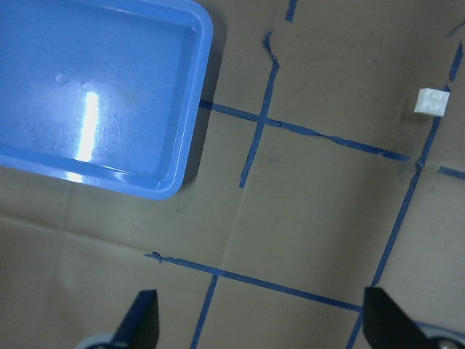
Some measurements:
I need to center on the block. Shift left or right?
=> Right
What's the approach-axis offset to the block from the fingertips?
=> 11.8 inches
